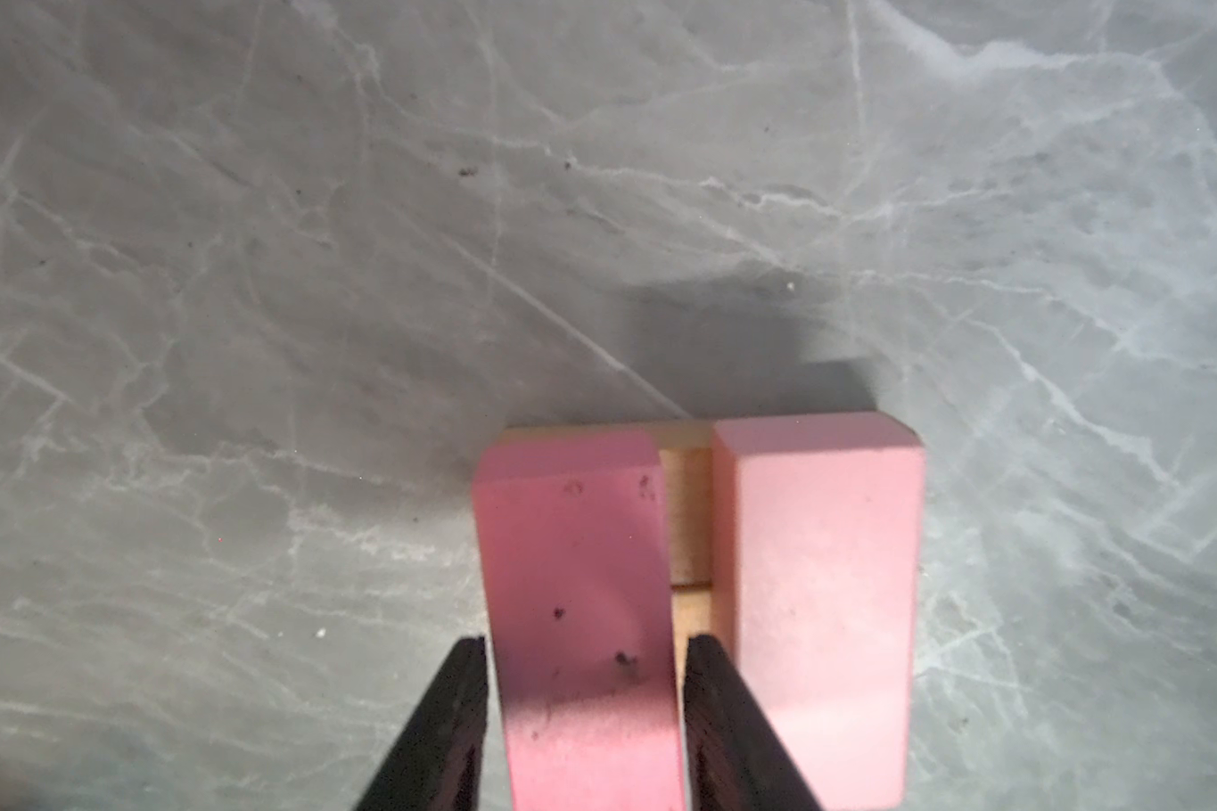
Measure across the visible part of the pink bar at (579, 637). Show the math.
Physical span ≈ 2.8 cm
Opposite edges: (492, 646), (671, 628)
Apparent span = √((671 - 492)² + (646 - 628)²) = 180 px
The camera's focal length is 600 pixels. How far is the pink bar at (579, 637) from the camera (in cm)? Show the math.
Distance from the camera = focal length · physical span / apparent span = 600 · 2.8 / 180 = 9.3 cm
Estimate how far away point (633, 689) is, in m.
0.094
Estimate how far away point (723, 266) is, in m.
0.113
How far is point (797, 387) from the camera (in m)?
0.118
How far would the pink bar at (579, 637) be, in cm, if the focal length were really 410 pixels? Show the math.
Distance from the camera = focal length · physical span / apparent span = 410 · 2.8 / 180 = 6.4 cm
